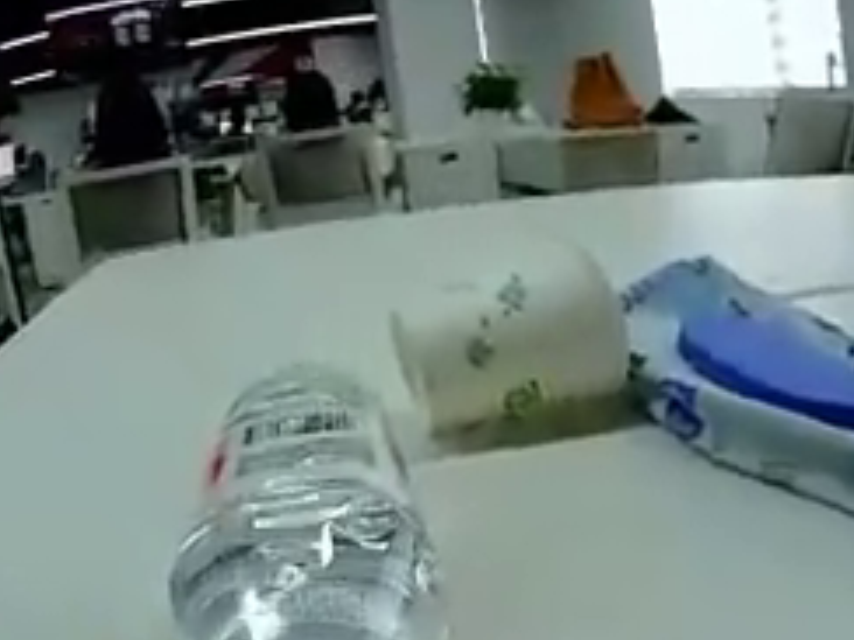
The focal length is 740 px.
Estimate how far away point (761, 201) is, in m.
0.794
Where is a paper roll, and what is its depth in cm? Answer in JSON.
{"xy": [505, 344], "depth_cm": 28.3}
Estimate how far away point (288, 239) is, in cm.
89.5
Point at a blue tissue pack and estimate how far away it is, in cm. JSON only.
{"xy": [733, 379], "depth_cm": 26.3}
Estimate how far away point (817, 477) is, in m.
0.208
